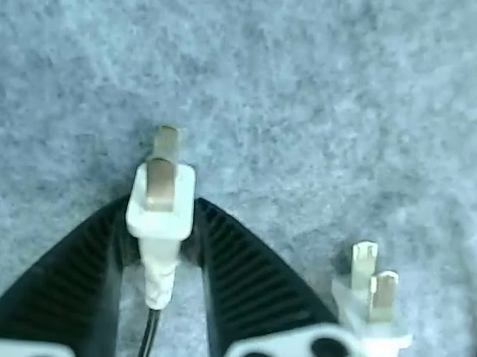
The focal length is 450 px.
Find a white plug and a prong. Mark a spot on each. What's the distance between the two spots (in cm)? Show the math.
White plug: pixel (365, 292), depth ≈ 13.0 cm
Prong: pixel (365, 251), depth ≈ 12.7 cm
Difference in the image plane ≈ 1.3 cm
Depth difference = 13.0 - 12.7 = 0.3 cm
Straight-line distance = √(difference in the image plane² + depth difference²) = √(1.3² + 0.3²) = 1.3 cm
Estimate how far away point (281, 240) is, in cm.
12.9
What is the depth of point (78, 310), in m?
0.085
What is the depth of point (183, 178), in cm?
11.1
